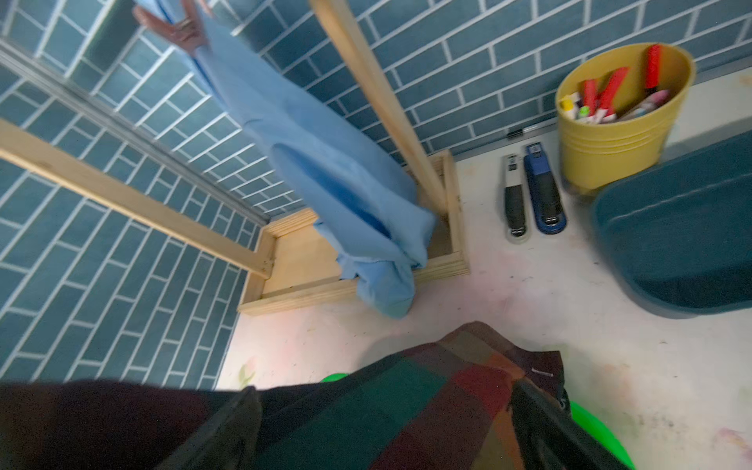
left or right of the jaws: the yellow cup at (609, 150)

My answer: right.

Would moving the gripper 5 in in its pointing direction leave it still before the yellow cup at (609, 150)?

Yes

